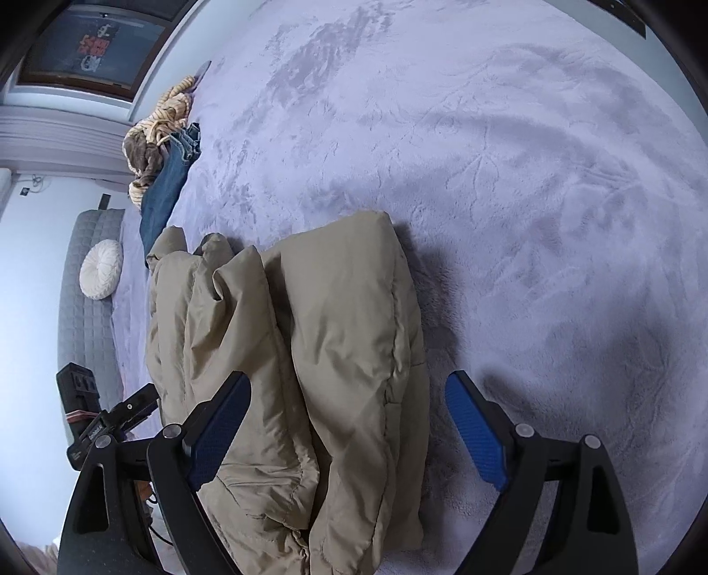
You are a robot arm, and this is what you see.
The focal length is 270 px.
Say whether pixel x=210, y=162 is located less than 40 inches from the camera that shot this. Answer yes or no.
yes
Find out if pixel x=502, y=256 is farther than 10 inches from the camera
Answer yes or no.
no
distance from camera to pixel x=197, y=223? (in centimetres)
43.7 centimetres
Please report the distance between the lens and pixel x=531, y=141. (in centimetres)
11.5 centimetres
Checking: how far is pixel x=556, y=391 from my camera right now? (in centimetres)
10.4 centimetres
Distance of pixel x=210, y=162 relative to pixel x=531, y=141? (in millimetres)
539 millimetres
